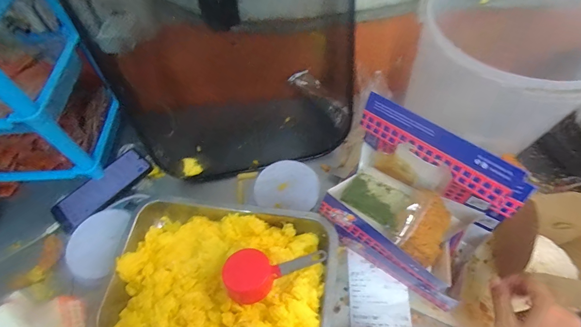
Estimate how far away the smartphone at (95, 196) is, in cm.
58.0
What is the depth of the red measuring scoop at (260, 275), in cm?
44.0
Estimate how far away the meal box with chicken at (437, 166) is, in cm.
40.8
